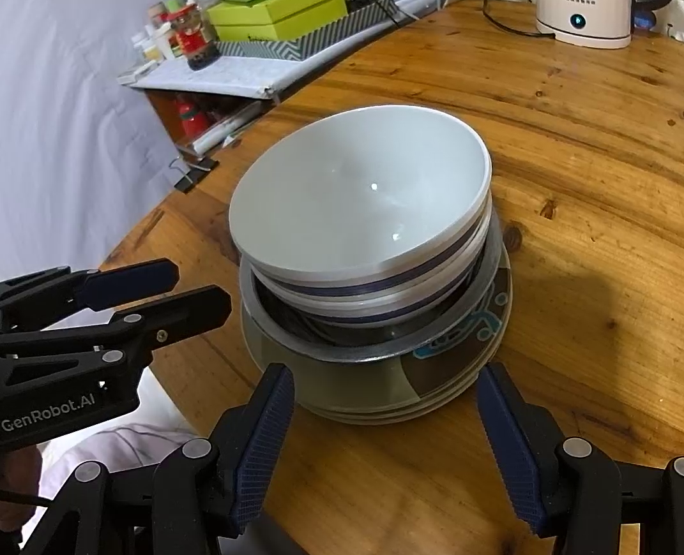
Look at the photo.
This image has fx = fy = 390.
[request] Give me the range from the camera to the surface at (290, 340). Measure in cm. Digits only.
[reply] 16.3
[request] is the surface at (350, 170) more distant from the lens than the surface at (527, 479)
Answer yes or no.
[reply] yes
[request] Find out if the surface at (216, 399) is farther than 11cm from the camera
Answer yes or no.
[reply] yes
